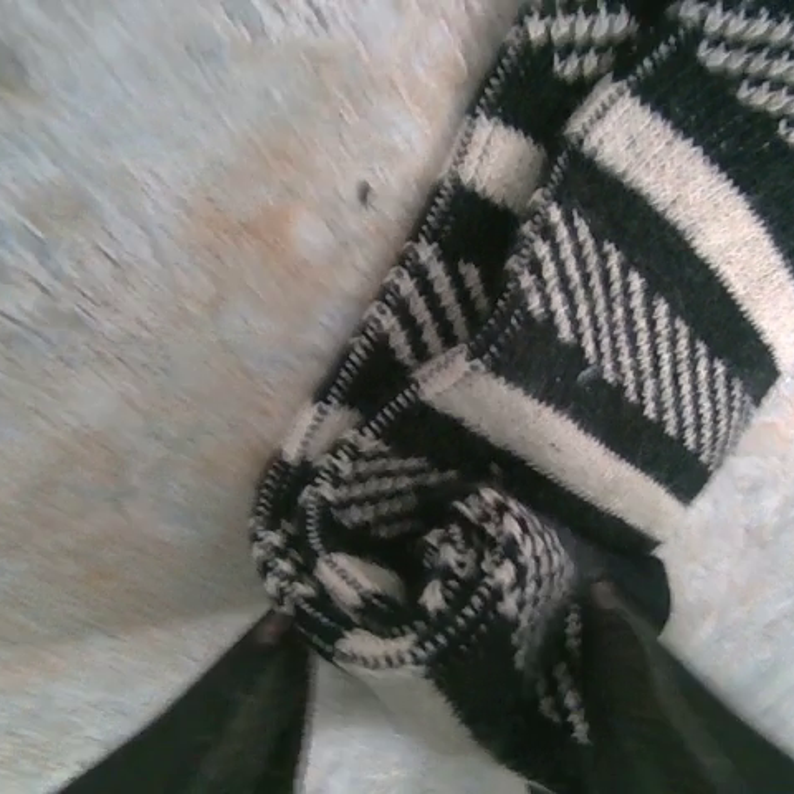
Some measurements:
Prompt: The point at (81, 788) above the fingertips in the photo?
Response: no

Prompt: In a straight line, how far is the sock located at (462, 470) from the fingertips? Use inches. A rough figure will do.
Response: 1

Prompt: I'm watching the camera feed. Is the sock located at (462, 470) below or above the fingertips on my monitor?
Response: above

